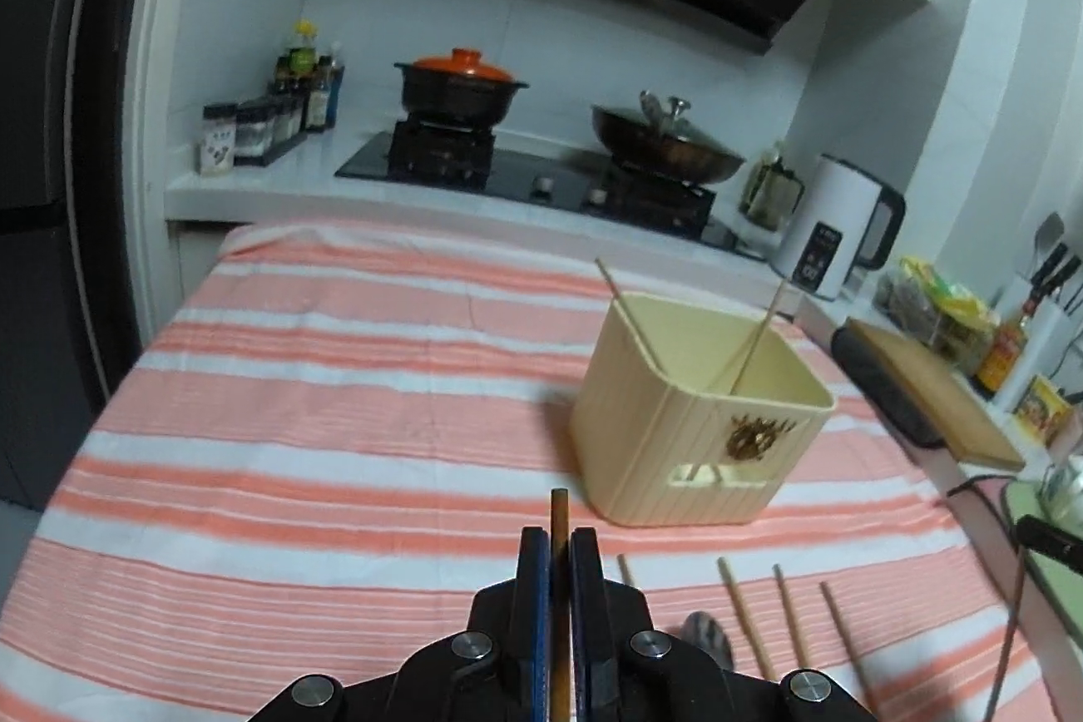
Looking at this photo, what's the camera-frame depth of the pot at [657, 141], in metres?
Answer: 0.786m
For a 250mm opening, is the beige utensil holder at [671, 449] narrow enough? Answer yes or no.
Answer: Yes
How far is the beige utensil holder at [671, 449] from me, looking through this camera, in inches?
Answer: 12.5in
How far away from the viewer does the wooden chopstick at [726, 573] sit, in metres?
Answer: 0.347m
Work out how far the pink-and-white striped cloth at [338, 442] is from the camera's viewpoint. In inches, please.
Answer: 13.8in
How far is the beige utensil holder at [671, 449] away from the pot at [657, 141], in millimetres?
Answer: 684mm
